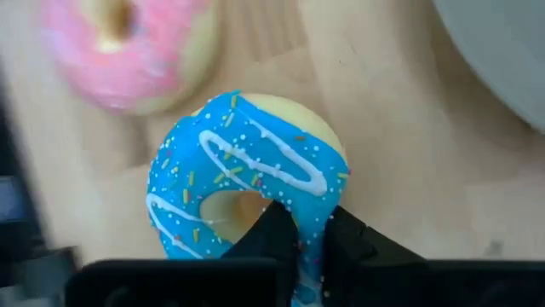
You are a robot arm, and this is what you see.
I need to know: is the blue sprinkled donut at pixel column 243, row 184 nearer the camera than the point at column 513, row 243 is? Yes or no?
yes

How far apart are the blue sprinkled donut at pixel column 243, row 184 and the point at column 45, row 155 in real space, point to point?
Looks like 15.2 cm.

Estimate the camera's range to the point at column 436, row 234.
11.7 cm, roughly.

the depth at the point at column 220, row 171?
Approximately 9.0 cm.

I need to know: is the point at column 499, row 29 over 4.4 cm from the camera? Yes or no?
yes

